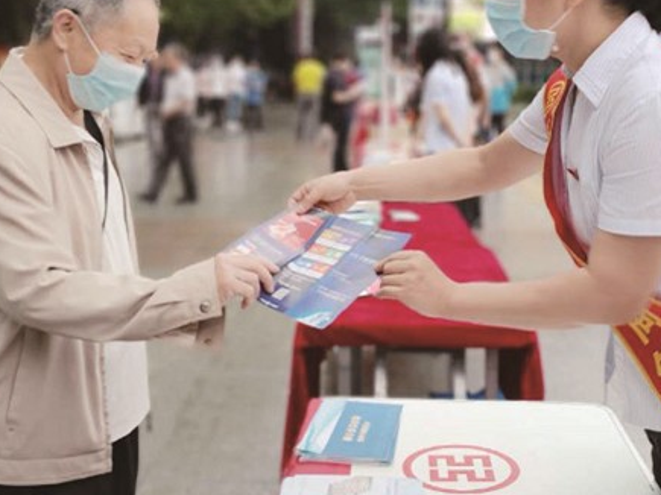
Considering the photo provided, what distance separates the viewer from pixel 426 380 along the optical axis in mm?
4530

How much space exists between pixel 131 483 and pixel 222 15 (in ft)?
68.3

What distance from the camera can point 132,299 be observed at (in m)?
1.88

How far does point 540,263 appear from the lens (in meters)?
7.57

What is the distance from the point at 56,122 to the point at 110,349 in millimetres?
473

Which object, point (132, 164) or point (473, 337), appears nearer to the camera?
point (473, 337)

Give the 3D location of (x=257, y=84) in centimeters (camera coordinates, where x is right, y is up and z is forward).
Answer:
(-157, 353, 2236)

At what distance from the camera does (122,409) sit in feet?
7.21

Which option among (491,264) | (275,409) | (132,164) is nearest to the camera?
(491,264)

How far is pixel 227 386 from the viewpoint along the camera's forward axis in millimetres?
5164

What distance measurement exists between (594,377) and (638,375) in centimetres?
341

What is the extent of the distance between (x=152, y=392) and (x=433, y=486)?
342 centimetres

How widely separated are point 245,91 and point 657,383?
20816 millimetres

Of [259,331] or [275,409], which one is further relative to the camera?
[259,331]

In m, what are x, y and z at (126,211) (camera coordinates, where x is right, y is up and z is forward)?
(-0.46, 0.08, 2.39)

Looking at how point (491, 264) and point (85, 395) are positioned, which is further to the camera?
point (491, 264)

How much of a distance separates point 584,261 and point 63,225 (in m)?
0.97

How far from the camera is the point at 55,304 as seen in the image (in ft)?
6.14

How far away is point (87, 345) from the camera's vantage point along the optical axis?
2.08m

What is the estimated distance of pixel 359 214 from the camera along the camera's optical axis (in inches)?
98.0

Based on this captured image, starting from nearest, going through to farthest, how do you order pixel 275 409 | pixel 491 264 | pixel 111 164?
pixel 111 164 → pixel 491 264 → pixel 275 409

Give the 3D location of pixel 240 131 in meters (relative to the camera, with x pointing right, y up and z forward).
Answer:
(-1.91, 2.49, 22.18)

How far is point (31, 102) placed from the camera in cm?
201
